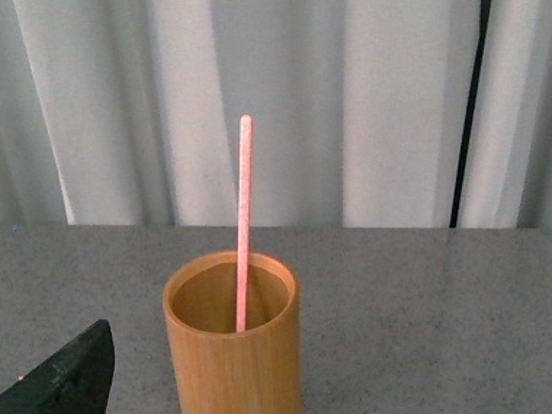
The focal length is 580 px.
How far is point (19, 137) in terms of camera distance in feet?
2.244

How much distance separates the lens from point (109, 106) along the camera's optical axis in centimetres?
60.3

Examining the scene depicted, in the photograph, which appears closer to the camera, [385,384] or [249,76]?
[385,384]

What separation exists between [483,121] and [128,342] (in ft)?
1.323

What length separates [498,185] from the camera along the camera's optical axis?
2.000 feet

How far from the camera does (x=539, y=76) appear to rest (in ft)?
1.826

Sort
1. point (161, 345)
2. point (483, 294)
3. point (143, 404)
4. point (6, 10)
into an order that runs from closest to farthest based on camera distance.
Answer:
point (143, 404), point (161, 345), point (483, 294), point (6, 10)

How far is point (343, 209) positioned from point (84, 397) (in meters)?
0.581

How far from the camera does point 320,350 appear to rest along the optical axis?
48.3 cm

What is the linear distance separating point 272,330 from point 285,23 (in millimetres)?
337

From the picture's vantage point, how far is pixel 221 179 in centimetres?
62.9

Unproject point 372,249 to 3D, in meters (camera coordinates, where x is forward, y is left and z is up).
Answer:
(0.610, -0.102, -0.045)

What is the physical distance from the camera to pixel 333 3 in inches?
21.92

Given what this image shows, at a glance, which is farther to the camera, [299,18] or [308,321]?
[299,18]

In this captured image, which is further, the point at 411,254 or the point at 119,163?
the point at 119,163

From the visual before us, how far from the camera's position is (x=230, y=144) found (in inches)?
23.62

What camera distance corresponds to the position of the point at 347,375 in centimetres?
45.7

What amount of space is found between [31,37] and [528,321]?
1.721 ft

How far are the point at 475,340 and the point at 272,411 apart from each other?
0.217 m

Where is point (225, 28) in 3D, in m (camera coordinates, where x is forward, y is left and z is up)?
(0.532, 0.046, 0.164)

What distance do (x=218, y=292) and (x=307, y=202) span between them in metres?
0.306

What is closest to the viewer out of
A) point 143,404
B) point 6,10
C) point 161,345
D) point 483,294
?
point 143,404

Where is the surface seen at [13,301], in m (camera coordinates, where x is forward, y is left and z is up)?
(0.553, 0.248, -0.090)
